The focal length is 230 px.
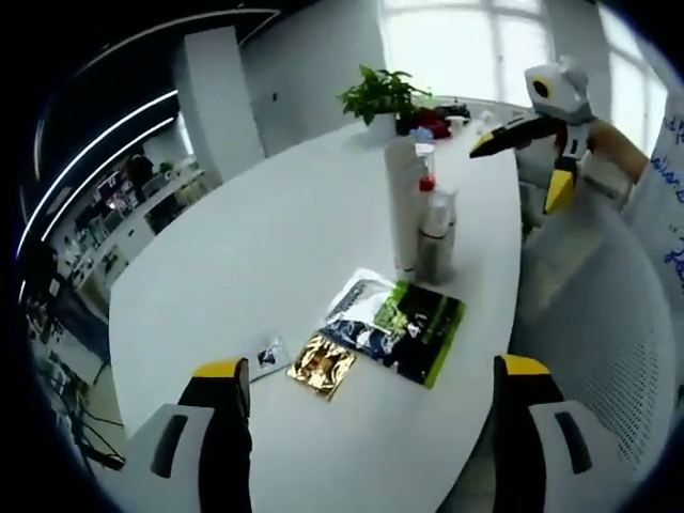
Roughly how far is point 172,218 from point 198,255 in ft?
9.27

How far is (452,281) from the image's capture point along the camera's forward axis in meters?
0.29

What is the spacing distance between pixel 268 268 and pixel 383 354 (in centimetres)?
24.9

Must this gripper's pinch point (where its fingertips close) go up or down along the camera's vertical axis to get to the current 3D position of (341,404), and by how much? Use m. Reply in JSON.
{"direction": "down", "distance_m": 0.093}

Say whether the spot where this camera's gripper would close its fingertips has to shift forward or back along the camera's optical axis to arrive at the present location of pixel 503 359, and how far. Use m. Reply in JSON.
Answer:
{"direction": "back", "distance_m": 0.033}

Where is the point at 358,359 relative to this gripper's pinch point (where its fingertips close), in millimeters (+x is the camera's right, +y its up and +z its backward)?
(-3, -55, -110)

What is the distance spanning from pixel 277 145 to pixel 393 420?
11.399 ft

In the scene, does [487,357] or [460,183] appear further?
[460,183]

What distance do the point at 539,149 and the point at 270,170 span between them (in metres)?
1.53

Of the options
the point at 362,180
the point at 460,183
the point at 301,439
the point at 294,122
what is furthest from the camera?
the point at 294,122

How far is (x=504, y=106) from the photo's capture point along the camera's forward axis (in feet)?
4.56

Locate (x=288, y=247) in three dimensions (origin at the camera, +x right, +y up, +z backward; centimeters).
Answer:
(-14.2, 3.0, -40.7)

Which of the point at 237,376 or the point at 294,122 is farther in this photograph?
the point at 294,122

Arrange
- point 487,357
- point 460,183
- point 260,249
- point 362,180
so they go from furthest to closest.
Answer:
point 362,180 → point 460,183 → point 260,249 → point 487,357

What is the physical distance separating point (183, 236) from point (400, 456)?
79.7 cm

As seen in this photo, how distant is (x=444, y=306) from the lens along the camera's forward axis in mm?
264

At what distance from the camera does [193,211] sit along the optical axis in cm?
73.0

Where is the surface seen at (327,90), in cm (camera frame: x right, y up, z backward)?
(-41.9, 199.5, -202.4)

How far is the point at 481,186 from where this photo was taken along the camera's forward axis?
483 millimetres

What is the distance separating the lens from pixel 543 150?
0.94m

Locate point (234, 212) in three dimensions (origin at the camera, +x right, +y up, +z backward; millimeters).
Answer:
(-392, 156, -595)

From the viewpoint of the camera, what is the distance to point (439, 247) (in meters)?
0.24

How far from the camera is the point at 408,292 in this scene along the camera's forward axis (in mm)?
287

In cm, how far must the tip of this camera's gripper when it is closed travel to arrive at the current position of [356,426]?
12.1

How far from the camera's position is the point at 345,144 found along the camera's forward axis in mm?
960

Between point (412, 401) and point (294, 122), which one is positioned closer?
point (412, 401)

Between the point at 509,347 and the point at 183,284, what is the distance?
59.6 cm
